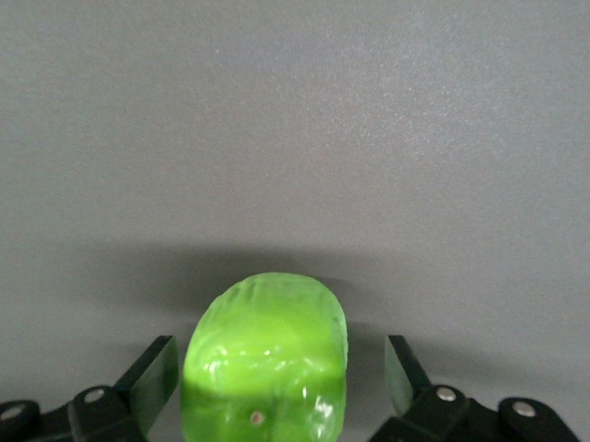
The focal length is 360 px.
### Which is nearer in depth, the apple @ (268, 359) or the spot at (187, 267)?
The apple @ (268, 359), by the look of it.

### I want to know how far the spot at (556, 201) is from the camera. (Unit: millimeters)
It's about 162 mm away.

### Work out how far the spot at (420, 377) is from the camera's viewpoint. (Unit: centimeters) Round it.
It's about 11 cm away.

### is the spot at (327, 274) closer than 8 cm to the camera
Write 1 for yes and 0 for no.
0

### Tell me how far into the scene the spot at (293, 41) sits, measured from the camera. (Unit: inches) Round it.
About 6 in from the camera.

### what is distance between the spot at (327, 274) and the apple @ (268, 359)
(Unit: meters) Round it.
I'd say 0.07 m.

